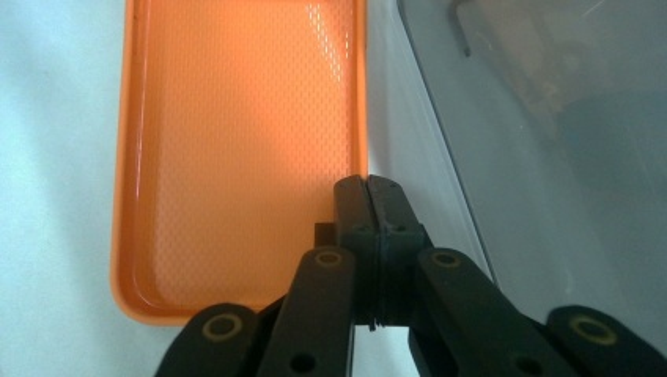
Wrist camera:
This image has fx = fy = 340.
The depth of the spot at (327, 80) is 10 centimetres.
From the lens, the case at (236, 148) is about 9 centimetres away.
The Euclidean distance from the box wall at (551, 157) to the spot at (589, 38) measures 5 centimetres.
In this image, the depth of the box wall at (551, 157) is roughly 12 centimetres.
Looking at the spot at (309, 183) and the spot at (589, 38), what sits nearer the lens is the spot at (309, 183).
Between the spot at (518, 237) and the spot at (265, 198), the nearer to the camera turns out to be the spot at (265, 198).
The spot at (169, 186) sits 9 centimetres from the camera.
